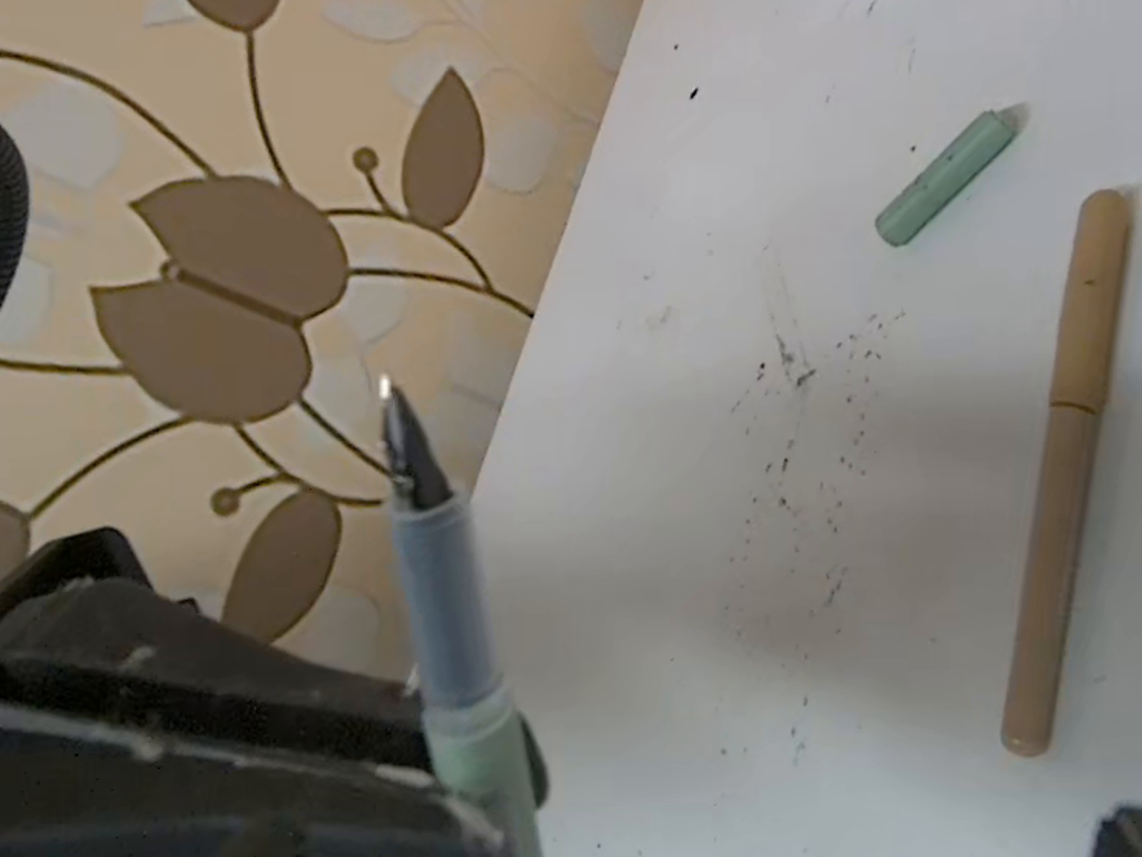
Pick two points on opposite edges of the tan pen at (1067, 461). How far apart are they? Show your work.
Physical size: about 13.7 cm
Opposite edges: (1026, 754), (1107, 189)
Size in the image = sqrt((1107 - 1026)^2 + (754 - 189)^2) = 571 px
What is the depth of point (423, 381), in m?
0.736
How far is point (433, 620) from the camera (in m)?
0.133
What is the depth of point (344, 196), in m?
0.715
